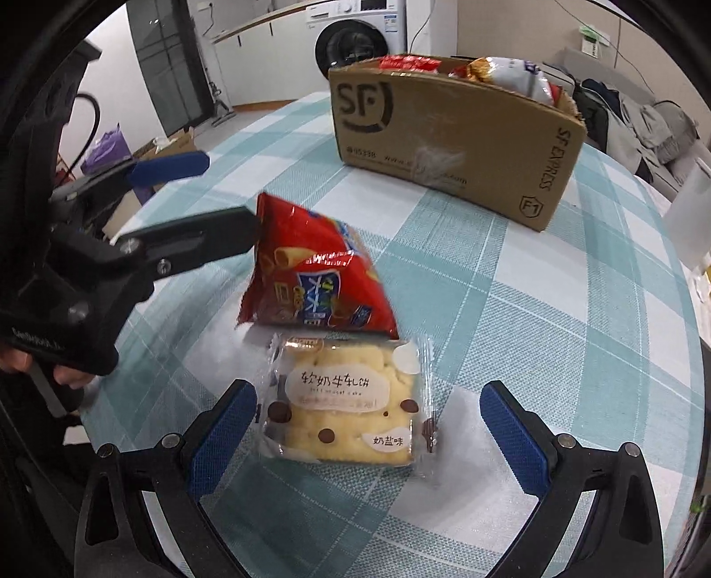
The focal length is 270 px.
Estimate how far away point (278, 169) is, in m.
0.292
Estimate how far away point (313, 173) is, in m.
0.277
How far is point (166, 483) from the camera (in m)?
0.045
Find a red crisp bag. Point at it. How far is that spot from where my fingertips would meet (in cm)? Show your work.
Where the fingertips would meet: at (370, 383), depth ≈ 12.9 cm
Red crisp bag: at (314, 275), depth ≈ 13.4 cm
Forward = object depth - fingertip depth = 13.4 - 12.9 = 0.5 cm
Right of the fingertips ≈ -2.8 cm
Down from the fingertips ≈ -5.2 cm
Straight-line distance = sqrt(forward^2 + right^2 + down^2) = sqrt(0.5^2 + (-2.8)^2 + (-5.2)^2) = 5.9 cm
